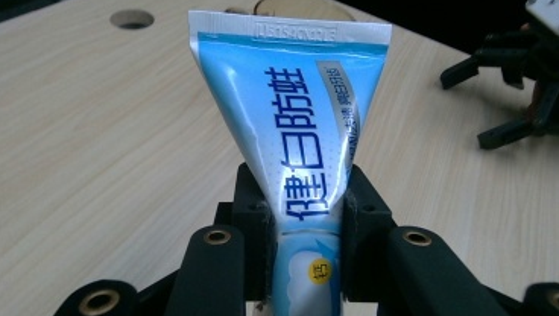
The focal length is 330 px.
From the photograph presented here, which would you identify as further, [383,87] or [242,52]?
[383,87]

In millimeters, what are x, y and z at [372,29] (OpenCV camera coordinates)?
(28, -39, 101)

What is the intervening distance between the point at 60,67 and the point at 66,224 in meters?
0.178

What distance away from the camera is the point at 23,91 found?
28.0 centimetres

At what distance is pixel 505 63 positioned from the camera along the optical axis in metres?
0.352

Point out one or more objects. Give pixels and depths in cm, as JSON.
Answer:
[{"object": "toothpaste tube", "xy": [303, 123], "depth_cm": 8.9}]

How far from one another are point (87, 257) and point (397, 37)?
45.3 cm

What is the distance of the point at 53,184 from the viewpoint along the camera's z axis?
0.229 meters

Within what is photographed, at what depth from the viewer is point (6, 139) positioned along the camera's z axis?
9.69 inches

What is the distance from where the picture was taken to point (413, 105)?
0.375 m

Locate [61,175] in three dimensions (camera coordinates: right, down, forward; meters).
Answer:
(-0.160, 0.013, 0.235)

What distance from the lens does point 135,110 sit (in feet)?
0.955

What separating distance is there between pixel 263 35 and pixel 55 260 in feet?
0.636

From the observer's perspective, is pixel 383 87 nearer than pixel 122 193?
No

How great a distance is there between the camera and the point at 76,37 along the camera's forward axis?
344 millimetres

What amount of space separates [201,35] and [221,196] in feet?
0.555

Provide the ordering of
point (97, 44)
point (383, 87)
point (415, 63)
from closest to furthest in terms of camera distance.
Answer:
point (97, 44) < point (383, 87) < point (415, 63)

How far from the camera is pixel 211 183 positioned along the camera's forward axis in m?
0.256
